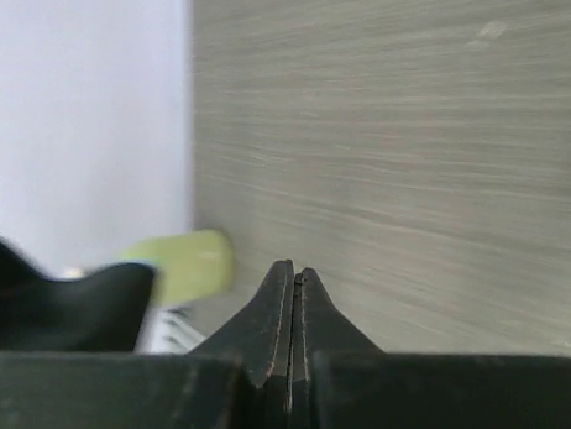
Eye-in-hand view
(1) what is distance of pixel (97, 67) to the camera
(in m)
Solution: Roughly 0.630 metres.
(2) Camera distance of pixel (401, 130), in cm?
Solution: 39.0 centimetres or so.
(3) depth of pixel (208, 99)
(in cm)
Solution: Estimated at 61.3 centimetres.
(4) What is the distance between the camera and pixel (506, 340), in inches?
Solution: Roughly 13.3 inches.
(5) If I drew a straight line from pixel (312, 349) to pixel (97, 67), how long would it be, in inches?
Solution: Just about 25.1 inches.
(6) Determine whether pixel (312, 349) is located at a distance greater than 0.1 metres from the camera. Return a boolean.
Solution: False
